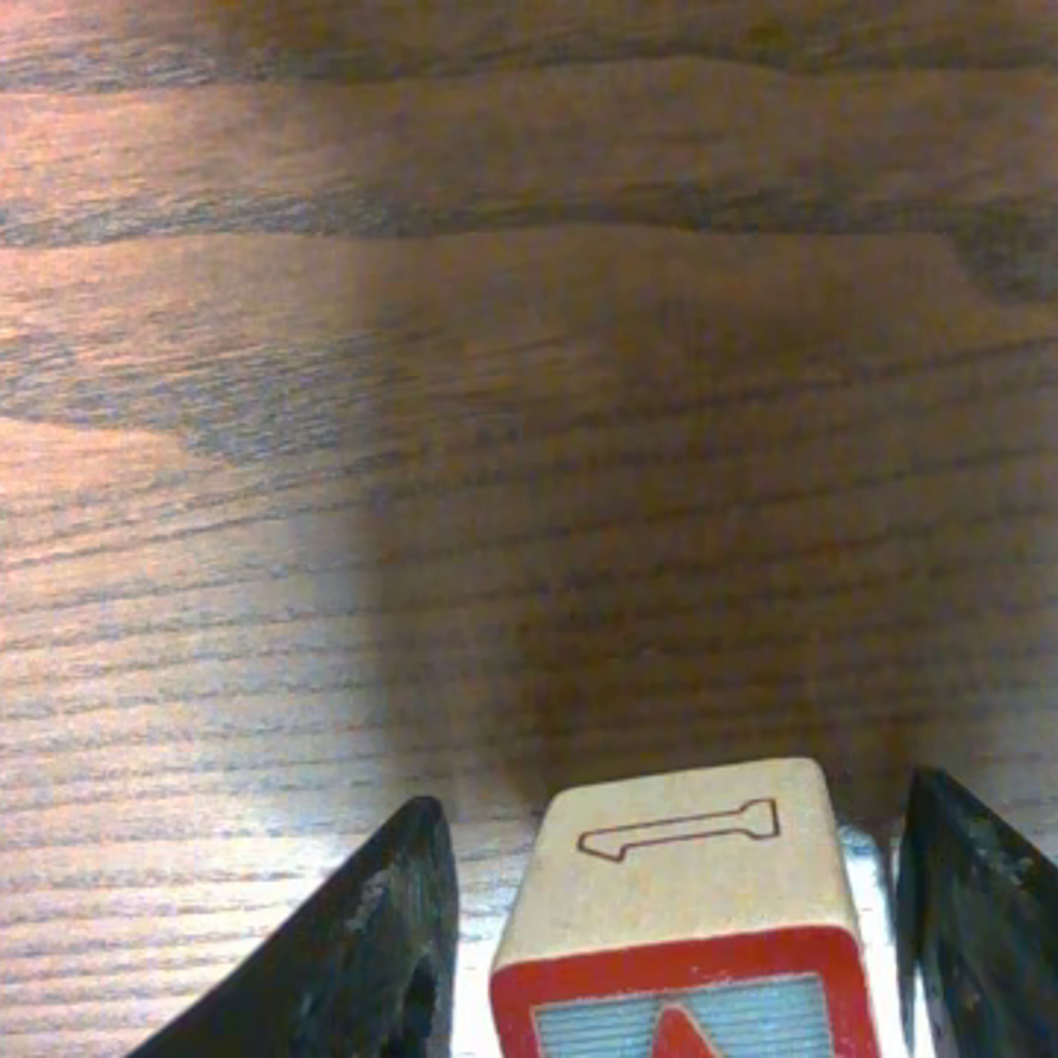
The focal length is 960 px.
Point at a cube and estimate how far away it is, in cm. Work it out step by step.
Position in the image: (680, 941)
Opposite edges: (515, 908), (853, 908)
Apparent size = 853 − 515 = 338 px
Actual size ≈ 2.8 cm
Distance from the camera = focal length × actual size ÷ apparent size = 960 × 2.8 ÷ 338 = 8.0 cm
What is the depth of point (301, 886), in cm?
10.8
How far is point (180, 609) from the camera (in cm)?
10.3
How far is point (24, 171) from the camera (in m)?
0.10
